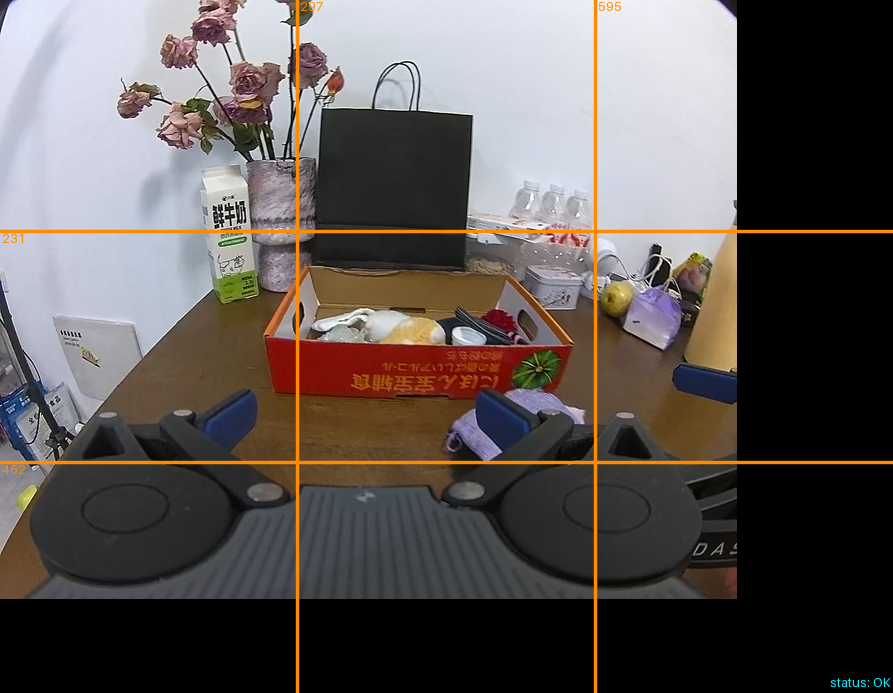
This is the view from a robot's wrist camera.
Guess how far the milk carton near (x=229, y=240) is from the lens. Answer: 547 millimeters
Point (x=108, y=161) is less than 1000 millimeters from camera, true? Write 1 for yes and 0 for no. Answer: 1
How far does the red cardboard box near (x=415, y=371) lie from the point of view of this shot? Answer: 342 millimeters
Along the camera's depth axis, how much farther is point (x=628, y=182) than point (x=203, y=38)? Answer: 275 millimeters
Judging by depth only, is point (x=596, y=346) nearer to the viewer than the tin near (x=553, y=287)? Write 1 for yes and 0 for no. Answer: 1
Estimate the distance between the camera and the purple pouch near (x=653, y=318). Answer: 451 millimeters
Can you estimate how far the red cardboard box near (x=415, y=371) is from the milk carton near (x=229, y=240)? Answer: 393 millimeters
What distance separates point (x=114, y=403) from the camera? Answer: 317 millimeters
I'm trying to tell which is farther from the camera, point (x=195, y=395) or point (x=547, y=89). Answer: point (x=547, y=89)
